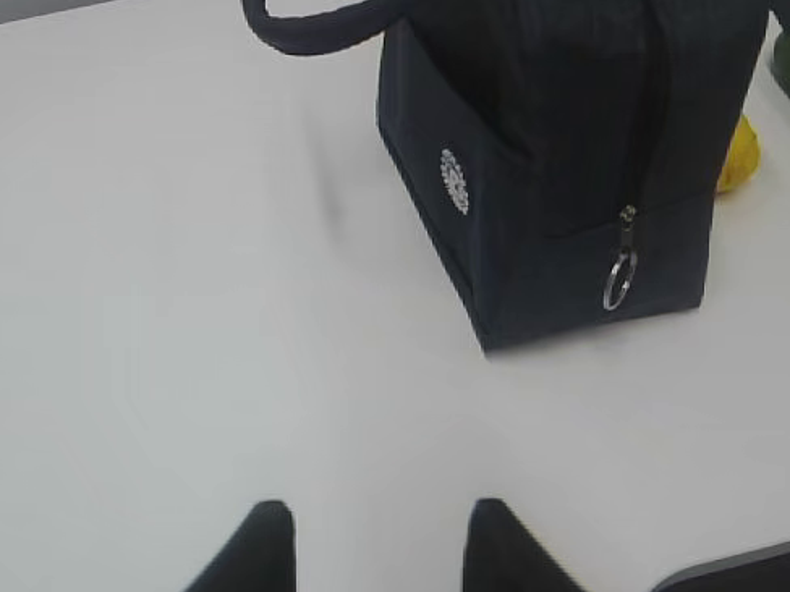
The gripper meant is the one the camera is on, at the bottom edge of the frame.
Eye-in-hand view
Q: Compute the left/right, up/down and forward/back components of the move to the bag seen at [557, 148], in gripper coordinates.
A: Right 7cm / up 4cm / forward 23cm
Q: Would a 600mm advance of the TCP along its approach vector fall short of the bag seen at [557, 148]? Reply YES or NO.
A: NO
